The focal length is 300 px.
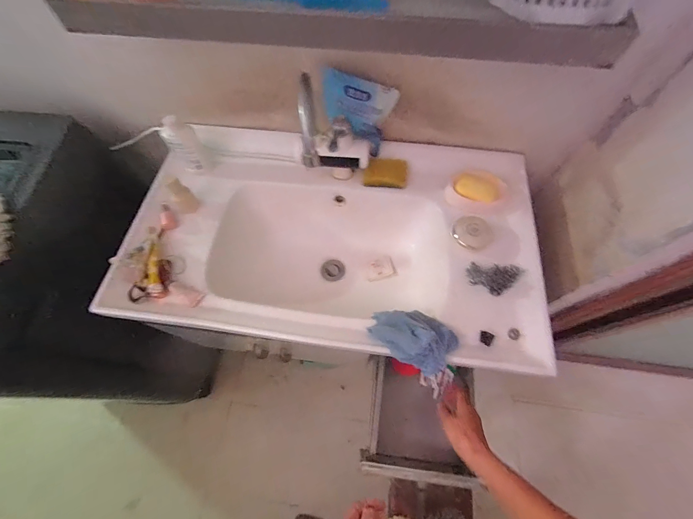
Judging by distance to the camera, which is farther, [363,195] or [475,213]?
[363,195]

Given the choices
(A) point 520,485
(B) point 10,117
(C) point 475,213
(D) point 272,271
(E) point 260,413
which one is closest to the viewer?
(A) point 520,485

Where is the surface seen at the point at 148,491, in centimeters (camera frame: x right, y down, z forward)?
(-78.4, 91.7, 119.5)

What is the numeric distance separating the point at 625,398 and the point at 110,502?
200.2 centimetres

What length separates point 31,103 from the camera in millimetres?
750

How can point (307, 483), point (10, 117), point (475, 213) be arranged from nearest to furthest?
point (475, 213) < point (10, 117) < point (307, 483)

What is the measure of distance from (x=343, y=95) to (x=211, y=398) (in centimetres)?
118.2

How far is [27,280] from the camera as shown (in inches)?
22.19

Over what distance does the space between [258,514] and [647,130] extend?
1451mm

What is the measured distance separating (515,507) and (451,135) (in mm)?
628

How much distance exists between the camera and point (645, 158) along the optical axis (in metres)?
0.457

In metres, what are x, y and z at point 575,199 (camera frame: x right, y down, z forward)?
(0.452, -0.119, 0.597)

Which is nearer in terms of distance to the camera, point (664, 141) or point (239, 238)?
point (664, 141)

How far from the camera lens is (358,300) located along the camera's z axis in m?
0.731

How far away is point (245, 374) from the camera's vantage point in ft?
4.033

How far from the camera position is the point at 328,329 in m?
0.558

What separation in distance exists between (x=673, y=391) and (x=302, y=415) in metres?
1.387

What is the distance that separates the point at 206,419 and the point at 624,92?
4.889 ft

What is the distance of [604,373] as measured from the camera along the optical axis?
1.171 m

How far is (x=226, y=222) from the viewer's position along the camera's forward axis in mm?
632

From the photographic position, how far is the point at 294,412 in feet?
3.915

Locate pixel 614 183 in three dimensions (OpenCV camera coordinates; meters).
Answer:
(0.452, -0.129, 0.509)

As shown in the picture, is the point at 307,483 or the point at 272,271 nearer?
the point at 272,271
